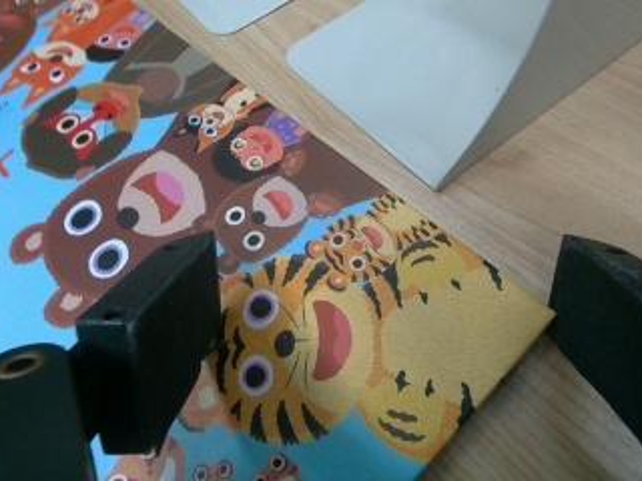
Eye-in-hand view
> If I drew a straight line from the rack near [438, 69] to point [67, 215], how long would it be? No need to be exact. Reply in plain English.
The segment joining the rack near [438, 69] and point [67, 215] has a length of 124mm.
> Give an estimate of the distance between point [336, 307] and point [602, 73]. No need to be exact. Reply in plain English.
Straight-line distance, point [336, 307] to point [602, 73]: 114mm.
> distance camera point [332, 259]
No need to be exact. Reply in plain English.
In this image, the depth of point [332, 259] is roughly 107mm.
